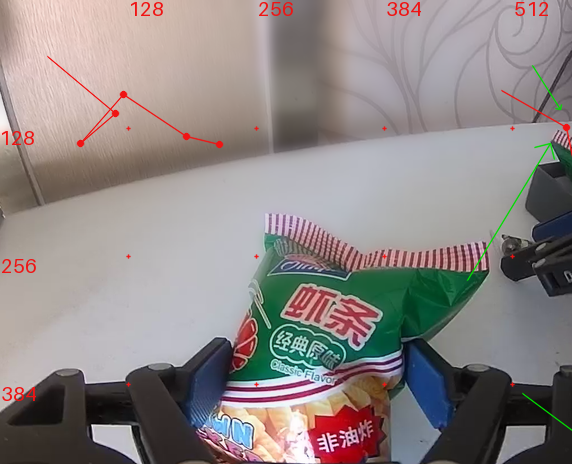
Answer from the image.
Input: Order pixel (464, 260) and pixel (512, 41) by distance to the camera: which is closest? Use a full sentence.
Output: Of pixel (464, 260) and pixel (512, 41), the lower depth value goes to pixel (464, 260).
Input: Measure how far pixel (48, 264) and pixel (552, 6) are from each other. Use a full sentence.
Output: A straight line from pixel (48, 264) to pixel (552, 6) would be 0.725 m long.
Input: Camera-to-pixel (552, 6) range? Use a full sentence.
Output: Along the camera's viewing axis, pixel (552, 6) is 0.482 m out.
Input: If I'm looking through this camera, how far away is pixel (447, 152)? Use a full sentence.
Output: The z-distance from the camera to pixel (447, 152) is 0.399 m.
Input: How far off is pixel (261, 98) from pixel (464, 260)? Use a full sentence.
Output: The distance separating pixel (464, 260) and pixel (261, 98) is roughly 0.348 m.
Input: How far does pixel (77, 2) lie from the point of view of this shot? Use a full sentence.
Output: The estimated depth of pixel (77, 2) from the camera is 0.327 m.
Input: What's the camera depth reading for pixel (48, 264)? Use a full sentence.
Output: Relative to the camera, pixel (48, 264) sits at a depth of 0.294 m.
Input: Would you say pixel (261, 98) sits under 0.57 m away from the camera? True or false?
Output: True
